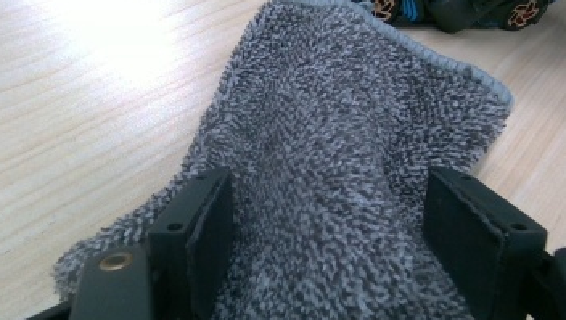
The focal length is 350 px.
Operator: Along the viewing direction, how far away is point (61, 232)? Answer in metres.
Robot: 0.11 m
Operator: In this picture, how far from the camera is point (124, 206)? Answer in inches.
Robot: 5 in
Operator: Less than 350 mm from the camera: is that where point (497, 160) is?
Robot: yes
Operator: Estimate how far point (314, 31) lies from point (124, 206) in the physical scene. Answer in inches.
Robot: 4 in
